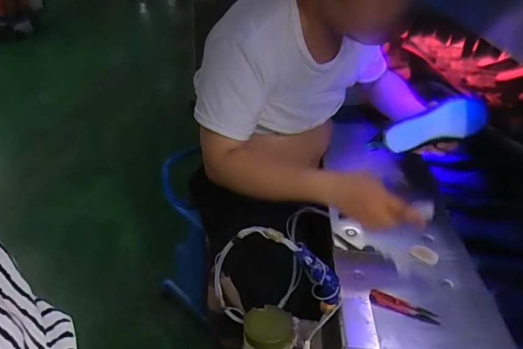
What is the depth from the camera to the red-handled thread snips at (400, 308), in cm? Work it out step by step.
Opposite edges: (369, 294), (439, 322)
True size parallel to the image plane: about 11.7 cm
Apparent size = sqrt((439 - 369)^2 + (322 - 294)^2) = 75 px
Focal length: about 410 px
Distance from the camera = focal length * true size / apparent size = 410 * 11.7 / 75 = 64.0 cm
